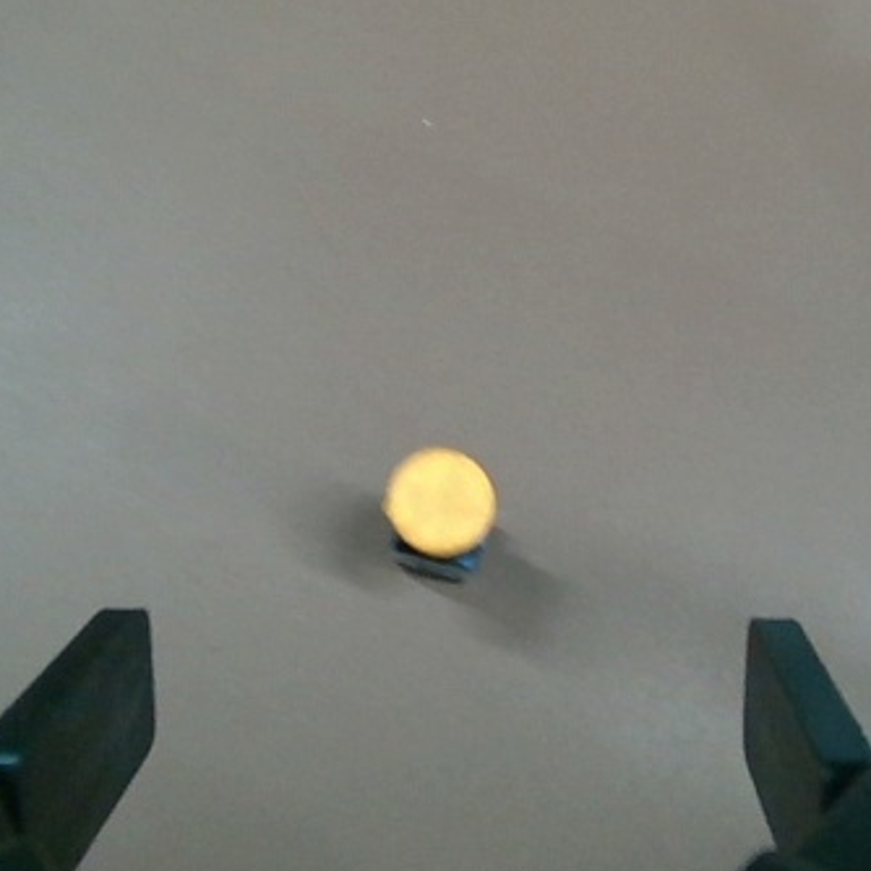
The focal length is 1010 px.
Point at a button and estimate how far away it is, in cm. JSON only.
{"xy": [439, 512], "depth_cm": 36.5}
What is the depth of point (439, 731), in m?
0.41
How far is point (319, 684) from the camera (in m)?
0.41
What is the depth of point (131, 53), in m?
0.53
